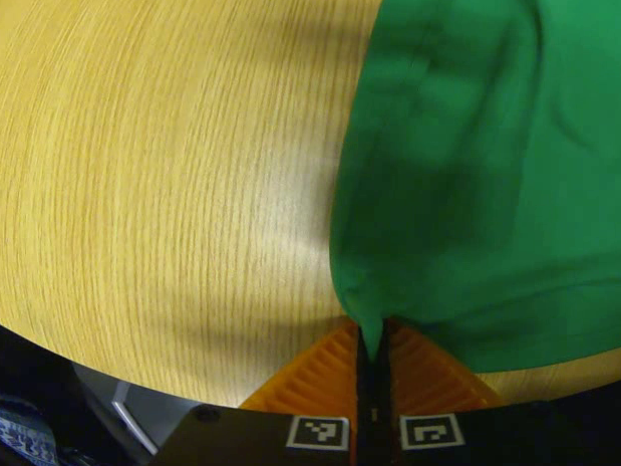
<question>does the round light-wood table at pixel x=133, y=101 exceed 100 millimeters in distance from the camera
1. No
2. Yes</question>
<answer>2</answer>
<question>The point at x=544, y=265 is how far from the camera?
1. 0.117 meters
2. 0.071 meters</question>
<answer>1</answer>
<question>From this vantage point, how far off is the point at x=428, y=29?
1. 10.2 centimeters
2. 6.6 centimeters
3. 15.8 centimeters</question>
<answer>1</answer>
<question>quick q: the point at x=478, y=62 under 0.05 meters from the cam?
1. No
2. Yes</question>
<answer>1</answer>
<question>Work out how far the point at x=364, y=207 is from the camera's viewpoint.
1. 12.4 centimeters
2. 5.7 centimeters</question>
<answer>1</answer>
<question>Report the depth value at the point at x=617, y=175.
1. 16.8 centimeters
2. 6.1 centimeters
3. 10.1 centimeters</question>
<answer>3</answer>
